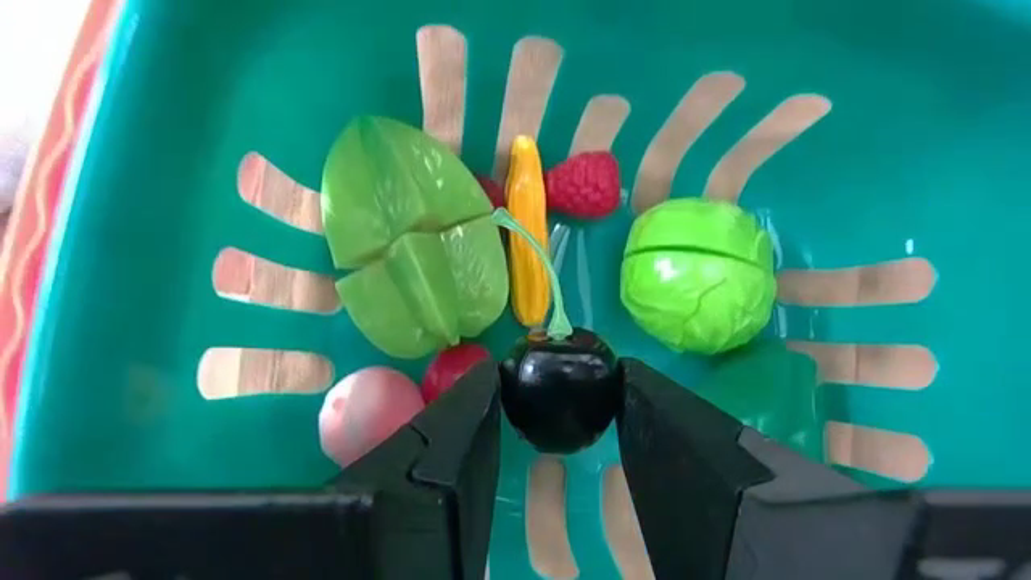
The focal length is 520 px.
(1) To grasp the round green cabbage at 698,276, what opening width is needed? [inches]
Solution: Around 1.9 in, I'd say.
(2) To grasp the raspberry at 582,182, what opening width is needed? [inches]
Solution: Around 1.0 in, I'd say.
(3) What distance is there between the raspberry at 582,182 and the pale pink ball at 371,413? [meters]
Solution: The distance is about 0.099 m.
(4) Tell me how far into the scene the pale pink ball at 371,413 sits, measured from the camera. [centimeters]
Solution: I'd say 15.2 cm.
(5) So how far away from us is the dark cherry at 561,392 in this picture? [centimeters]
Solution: It's about 9.8 cm away.
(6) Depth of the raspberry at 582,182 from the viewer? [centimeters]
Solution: Close to 17.5 cm.
